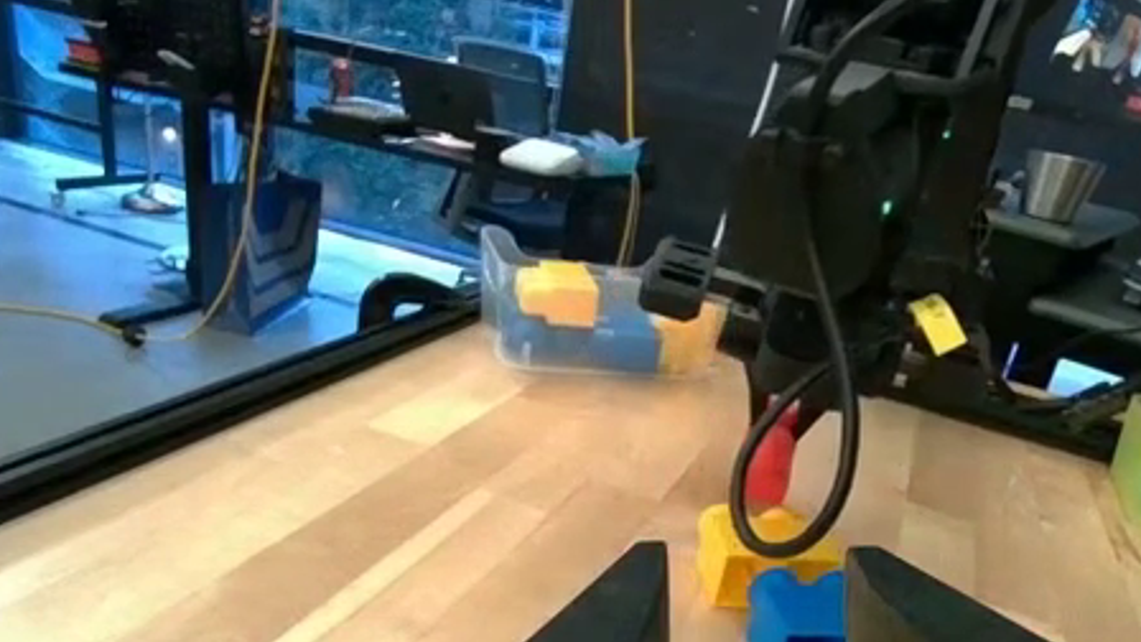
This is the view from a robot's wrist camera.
Tell me whether the blue block at 798,612 has to head closer to the camera or farther from the camera to reach the yellow block at 556,289.

Farther

To end up at the yellow block at 556,289, should the blue block at 798,612 be nudged left or right?

Left

Which vertical direction in the frame gets the blue block at 798,612 over to the yellow block at 556,289?

Up

Is the yellow block at 556,289 too wide to fit between the fingers when they open to 46 mm?

Yes

